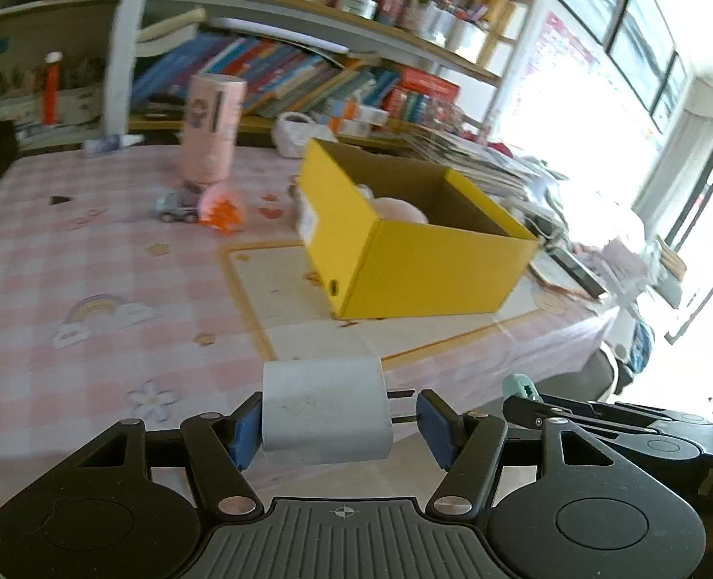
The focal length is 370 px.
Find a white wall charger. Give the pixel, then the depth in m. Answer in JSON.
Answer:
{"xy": [325, 410], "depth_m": 0.121}

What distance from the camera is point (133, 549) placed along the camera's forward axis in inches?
1.57

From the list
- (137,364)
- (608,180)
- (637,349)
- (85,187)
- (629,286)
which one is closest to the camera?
(137,364)

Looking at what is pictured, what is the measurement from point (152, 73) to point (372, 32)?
20.44 inches

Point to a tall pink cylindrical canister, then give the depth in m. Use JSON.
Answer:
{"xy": [212, 127], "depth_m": 0.460}

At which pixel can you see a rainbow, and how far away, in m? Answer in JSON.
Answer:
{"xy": [97, 305], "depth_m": 0.277}

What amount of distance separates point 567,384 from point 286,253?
77.7cm

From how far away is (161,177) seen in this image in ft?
1.621

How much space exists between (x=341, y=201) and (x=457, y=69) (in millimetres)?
826

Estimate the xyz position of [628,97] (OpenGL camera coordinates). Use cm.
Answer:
(175.3, 126.4, -164.2)

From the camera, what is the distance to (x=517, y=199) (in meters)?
0.806

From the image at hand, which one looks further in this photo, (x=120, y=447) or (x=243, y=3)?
(x=243, y=3)

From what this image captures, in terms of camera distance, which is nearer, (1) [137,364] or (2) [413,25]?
(1) [137,364]

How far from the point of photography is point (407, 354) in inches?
14.25

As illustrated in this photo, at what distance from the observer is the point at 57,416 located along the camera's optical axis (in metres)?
0.187

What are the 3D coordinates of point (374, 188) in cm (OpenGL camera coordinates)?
(2.7, 14.8, -52.6)

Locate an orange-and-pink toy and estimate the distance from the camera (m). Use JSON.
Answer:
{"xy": [222, 209], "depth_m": 0.396}

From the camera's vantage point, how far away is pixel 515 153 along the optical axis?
5.077ft

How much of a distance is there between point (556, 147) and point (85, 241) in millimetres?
2025

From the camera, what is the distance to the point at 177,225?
41.0 centimetres

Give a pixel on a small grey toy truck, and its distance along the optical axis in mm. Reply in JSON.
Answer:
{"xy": [178, 207], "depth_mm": 405}

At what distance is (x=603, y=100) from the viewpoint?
156.0 centimetres
